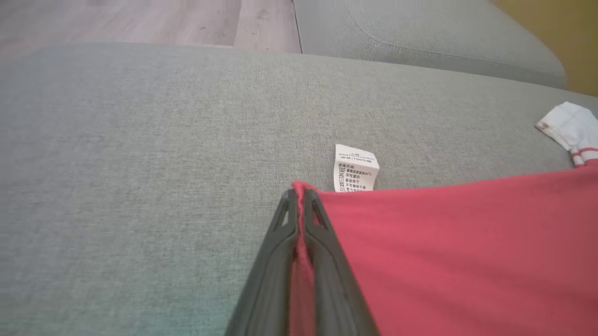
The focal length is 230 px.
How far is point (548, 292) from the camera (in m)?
0.113
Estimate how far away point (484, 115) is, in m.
0.212
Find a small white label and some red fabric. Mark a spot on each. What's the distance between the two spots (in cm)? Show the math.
Small white label: at (356, 162), depth ≈ 14.3 cm
Red fabric: at (472, 253), depth ≈ 12.2 cm
Difference across the image ≈ 7.8 cm
Depth difference = 14.3 - 12.2 = 2.1 cm
Straight-line distance = √(difference across the image² + depth difference²) = √(7.8² + 2.1²) = 8.1 cm
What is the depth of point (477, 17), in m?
0.481
